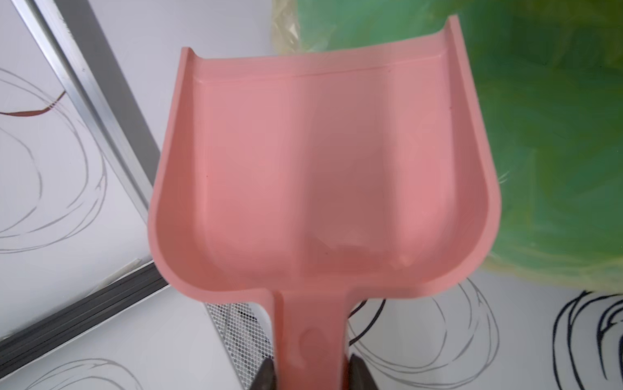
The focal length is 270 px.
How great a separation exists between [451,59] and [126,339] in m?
0.46

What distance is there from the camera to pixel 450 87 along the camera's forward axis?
134 mm

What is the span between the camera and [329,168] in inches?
5.46

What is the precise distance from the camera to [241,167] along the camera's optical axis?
0.476 ft

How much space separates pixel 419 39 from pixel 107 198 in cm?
40.8

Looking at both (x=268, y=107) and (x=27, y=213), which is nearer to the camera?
(x=268, y=107)

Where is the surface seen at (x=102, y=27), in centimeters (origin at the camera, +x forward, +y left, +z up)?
(31.6, 23.0, 17.2)

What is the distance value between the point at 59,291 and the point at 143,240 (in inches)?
4.67

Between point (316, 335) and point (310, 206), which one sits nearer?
point (316, 335)

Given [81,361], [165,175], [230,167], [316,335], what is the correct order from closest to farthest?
[316,335]
[165,175]
[230,167]
[81,361]

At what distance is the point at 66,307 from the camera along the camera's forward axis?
38.3cm

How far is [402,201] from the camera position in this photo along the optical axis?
12.9 centimetres

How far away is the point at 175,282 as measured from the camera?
10.3 centimetres

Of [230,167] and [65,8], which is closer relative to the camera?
[230,167]

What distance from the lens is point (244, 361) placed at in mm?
304

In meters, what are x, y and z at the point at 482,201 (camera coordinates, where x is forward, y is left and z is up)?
(0.100, -0.063, -0.002)

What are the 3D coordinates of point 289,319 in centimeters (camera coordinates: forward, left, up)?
(9.0, 0.8, -3.9)

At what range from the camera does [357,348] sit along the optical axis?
323 millimetres

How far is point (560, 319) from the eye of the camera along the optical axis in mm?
321

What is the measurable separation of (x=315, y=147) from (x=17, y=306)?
0.47 meters

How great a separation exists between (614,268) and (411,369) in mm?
262

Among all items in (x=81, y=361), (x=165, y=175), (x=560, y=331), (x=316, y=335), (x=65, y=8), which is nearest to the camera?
(x=316, y=335)

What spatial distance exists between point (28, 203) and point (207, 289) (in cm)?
37.1
